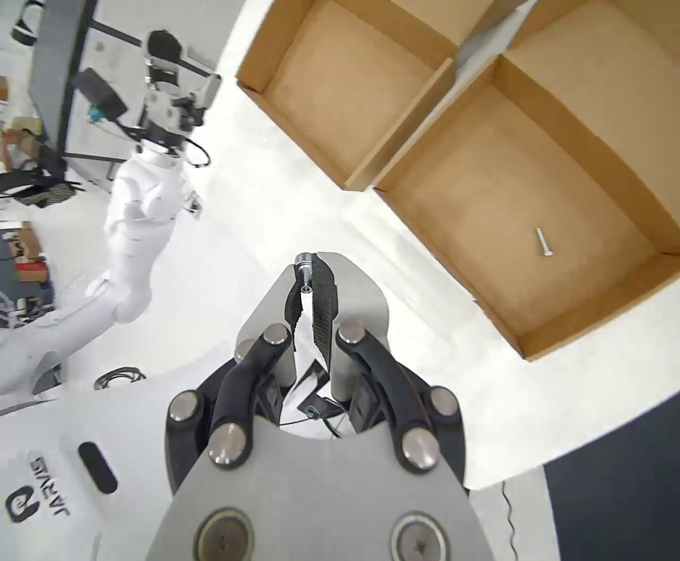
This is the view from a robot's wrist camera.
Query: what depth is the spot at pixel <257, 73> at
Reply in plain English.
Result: The estimated depth of the spot at pixel <257, 73> from the camera is 18.4 inches.
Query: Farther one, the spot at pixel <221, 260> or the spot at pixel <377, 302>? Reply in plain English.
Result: Of the spot at pixel <221, 260> and the spot at pixel <377, 302>, the one sitting further away is the spot at pixel <221, 260>.
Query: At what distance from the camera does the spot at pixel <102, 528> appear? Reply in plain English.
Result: The range from the camera to the spot at pixel <102, 528> is 9.6 inches.
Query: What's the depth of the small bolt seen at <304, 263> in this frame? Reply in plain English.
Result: The small bolt seen at <304, 263> appears at a camera distance of 4.9 inches.
